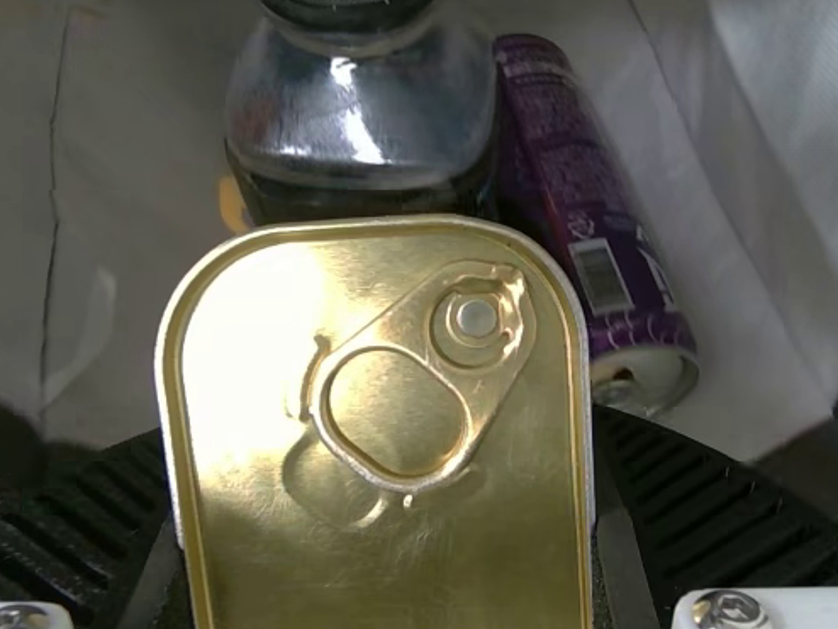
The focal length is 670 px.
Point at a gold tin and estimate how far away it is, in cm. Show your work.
Position in the image: (375, 392)
Endpoints: (177, 510), (589, 499)
Size in pixels = √((589 − 177)² + (510 − 499)²) = 412 px
Real size ≈ 5.3 cm
Depth = focal length × real size / size in pixels = 670 × 5.3 / 412 = 8.6 cm
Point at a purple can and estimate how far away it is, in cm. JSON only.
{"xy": [564, 197], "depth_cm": 21.4}
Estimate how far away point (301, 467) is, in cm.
8.5
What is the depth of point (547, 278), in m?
0.09
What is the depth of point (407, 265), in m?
0.08
